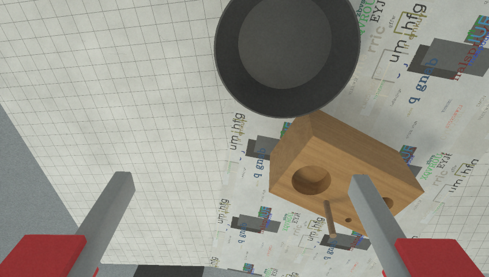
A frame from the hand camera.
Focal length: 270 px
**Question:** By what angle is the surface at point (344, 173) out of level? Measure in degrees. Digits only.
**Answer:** 0

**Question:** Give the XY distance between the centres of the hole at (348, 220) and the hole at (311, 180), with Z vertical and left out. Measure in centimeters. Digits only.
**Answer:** 7

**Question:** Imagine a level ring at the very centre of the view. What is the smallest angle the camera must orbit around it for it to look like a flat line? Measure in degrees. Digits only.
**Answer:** 57

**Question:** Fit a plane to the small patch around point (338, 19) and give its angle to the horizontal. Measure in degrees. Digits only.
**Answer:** 63

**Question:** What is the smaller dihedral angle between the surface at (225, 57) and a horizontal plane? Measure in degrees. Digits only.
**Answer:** 64

